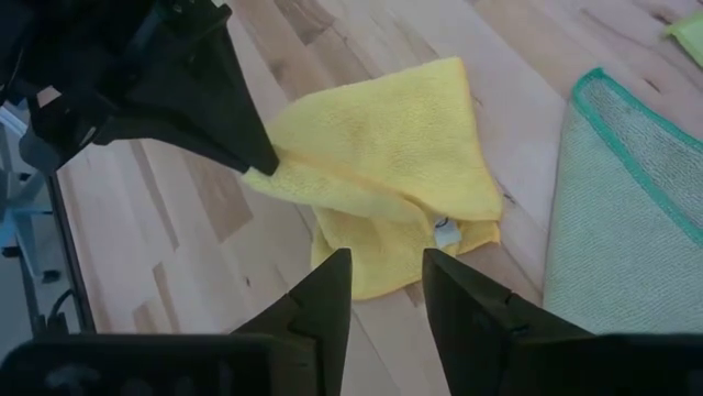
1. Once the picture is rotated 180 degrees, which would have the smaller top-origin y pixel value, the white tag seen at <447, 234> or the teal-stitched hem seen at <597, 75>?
the white tag
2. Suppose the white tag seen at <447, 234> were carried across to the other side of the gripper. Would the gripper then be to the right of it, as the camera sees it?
yes
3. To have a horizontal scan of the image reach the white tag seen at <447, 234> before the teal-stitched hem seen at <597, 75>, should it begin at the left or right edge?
left
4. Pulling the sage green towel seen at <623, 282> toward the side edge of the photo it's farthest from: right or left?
left
